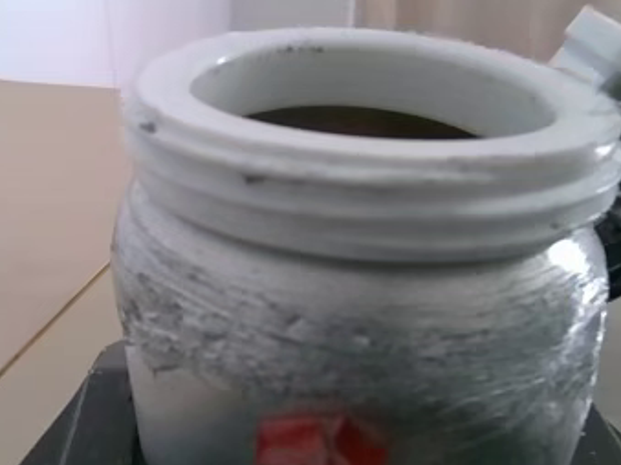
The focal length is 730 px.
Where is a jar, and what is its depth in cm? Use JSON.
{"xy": [361, 288], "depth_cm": 5.2}
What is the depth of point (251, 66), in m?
0.064
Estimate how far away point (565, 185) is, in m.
0.054
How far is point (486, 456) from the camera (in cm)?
5.7
